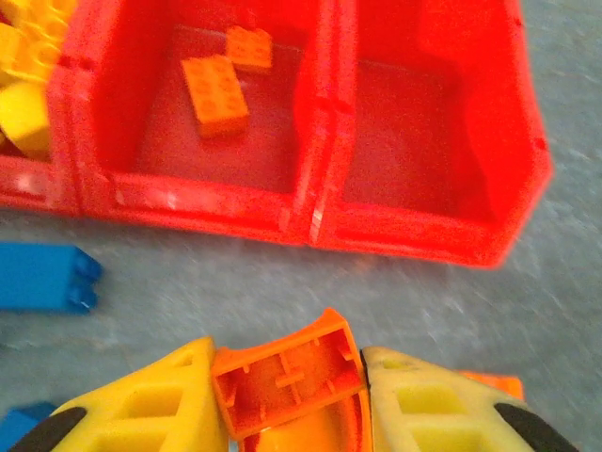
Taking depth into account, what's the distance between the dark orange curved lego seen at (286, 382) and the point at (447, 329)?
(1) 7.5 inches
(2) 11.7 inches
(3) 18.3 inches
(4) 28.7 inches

(1)

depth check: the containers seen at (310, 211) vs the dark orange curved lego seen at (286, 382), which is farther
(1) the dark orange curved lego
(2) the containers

(2)

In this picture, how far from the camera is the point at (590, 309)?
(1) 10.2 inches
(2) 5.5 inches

(1)

